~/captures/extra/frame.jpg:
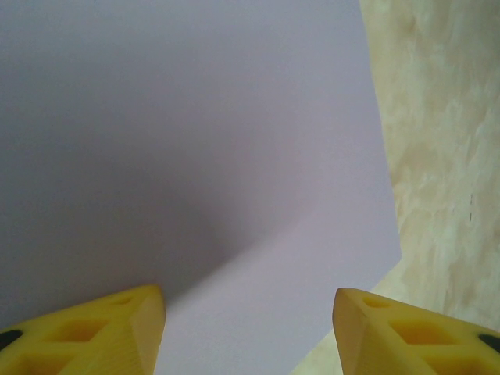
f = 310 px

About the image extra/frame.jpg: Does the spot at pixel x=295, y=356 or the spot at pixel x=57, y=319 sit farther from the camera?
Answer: spot at pixel x=295, y=356
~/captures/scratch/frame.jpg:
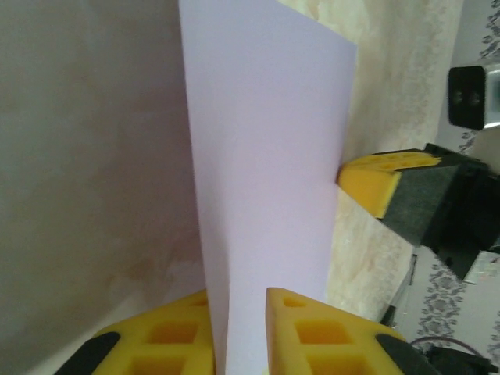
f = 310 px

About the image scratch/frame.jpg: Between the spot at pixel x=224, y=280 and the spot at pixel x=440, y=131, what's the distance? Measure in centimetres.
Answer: 68.1
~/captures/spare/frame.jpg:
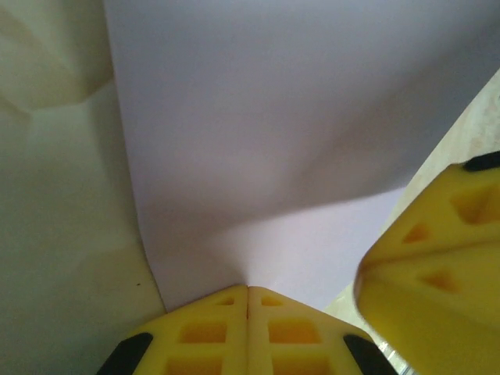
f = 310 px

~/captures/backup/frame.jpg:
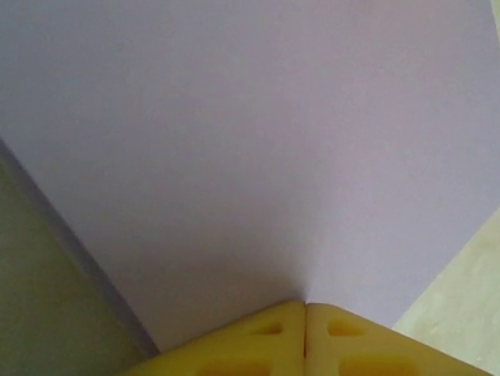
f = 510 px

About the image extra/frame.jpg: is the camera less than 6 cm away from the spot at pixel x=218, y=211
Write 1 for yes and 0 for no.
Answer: 0
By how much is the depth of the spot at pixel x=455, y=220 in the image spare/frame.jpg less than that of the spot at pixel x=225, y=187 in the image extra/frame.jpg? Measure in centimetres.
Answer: 4.1
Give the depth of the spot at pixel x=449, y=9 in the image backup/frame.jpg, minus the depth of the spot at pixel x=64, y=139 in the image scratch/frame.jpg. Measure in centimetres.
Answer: 2.4
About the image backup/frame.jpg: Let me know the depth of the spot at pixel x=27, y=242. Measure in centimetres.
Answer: 6.8
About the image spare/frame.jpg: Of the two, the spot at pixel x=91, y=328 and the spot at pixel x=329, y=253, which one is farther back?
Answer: spot at pixel x=329, y=253
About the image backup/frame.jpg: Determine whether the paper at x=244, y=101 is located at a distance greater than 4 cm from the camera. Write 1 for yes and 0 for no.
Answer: 1
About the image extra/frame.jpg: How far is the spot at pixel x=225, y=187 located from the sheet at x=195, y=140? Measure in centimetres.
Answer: 1.9
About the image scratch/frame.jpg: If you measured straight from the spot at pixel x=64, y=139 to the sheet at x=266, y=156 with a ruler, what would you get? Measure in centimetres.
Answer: 8.8
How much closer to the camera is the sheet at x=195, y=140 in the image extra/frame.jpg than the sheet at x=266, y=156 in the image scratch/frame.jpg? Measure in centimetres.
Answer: 4.6
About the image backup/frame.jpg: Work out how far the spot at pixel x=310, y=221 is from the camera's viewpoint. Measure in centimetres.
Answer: 9.3
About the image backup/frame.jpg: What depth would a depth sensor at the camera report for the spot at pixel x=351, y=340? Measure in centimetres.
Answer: 7.7
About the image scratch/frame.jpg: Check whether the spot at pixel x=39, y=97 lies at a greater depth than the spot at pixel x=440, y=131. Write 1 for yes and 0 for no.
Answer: 0
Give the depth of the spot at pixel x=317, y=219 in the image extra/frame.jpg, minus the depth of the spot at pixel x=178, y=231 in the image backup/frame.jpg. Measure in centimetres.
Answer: 5.4
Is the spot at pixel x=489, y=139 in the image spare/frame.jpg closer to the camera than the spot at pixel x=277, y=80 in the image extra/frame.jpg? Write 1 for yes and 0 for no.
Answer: 0
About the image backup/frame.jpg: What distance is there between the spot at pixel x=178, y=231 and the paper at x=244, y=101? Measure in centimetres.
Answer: 2.2
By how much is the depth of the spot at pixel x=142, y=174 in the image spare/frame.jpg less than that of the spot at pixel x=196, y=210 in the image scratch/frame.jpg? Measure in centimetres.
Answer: 5.3
